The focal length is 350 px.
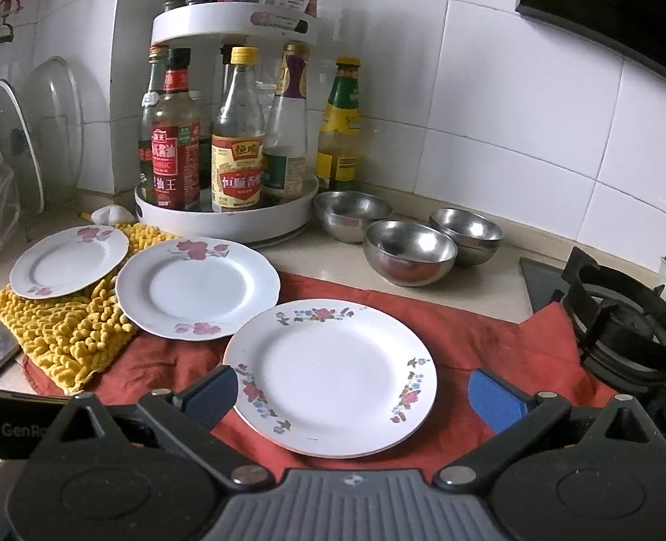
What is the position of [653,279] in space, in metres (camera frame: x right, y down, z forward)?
(0.633, 0.010, 0.488)

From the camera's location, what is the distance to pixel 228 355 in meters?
0.270

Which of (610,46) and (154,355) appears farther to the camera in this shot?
(610,46)

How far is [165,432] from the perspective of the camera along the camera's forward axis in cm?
6.6

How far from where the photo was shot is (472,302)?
406mm

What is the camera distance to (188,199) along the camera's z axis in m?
0.425

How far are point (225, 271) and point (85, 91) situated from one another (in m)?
0.414

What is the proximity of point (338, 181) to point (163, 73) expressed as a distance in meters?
0.326

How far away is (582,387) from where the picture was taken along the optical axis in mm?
247

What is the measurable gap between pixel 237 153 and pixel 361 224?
0.185 meters

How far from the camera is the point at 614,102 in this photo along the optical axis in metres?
0.413

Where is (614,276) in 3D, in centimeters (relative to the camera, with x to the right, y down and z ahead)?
(41.6, 0.4, 40.4)

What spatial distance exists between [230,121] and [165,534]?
401mm

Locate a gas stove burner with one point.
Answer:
(626, 324)

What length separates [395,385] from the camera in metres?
0.271

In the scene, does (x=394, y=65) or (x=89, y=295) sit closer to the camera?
(x=89, y=295)

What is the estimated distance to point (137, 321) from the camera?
27.7 centimetres

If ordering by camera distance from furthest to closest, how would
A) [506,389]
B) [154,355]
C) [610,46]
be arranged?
[610,46]
[154,355]
[506,389]
